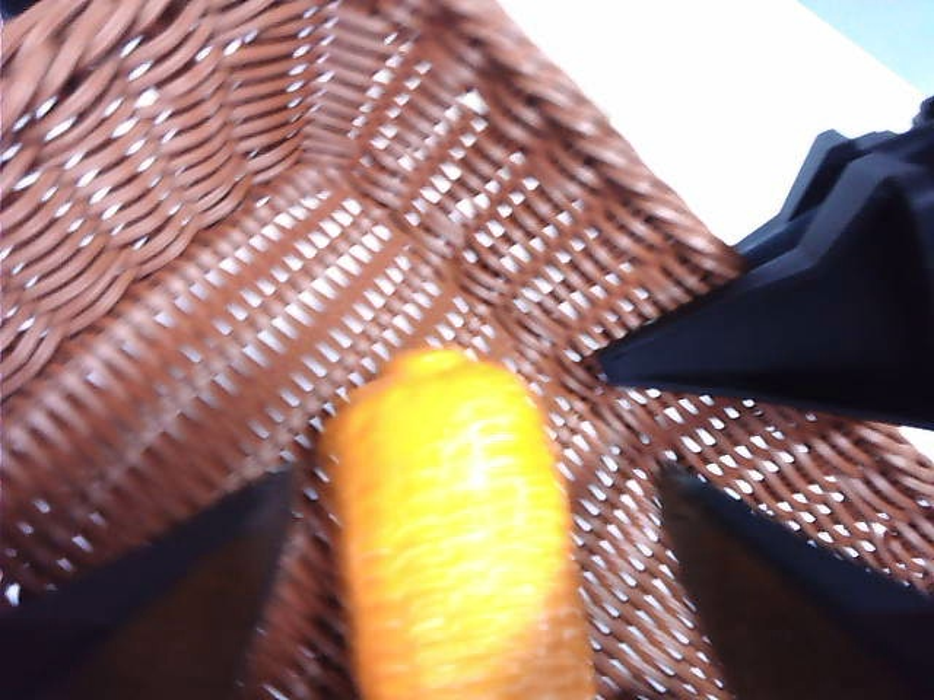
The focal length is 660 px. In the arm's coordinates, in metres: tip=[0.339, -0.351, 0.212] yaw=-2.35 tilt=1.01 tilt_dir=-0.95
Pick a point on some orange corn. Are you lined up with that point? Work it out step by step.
Orange corn: pixel (454, 554)
Going straight down, the gripper lands at: (439, 545)
Gap right in the picture ≈ 0.004 m
Gap up in the picture ≈ -0.002 m
Picture right, in the arm's axes = (cos(yaw), sin(yaw)) = (cos(-2.35), sin(-2.35)) = (-0.703, -0.711)
Picture up, in the arm's axes = (-sin(yaw), cos(yaw)) = (0.711, -0.703)
Move = gap right × picture right + gap up × picture up = 0.004 × (-0.703, -0.711) + (-0.002) × (0.711, -0.703) = (-0.004, -0.001) m
Goal = tip + move = (0.339, -0.351) + (-0.004, -0.001) = (0.335, -0.352) m
Distance to move = √((-0.004)² + (-0.001)²) = 0.004 m
Lined up (within 0.02 m)? 0.004 < 0.02, so yes
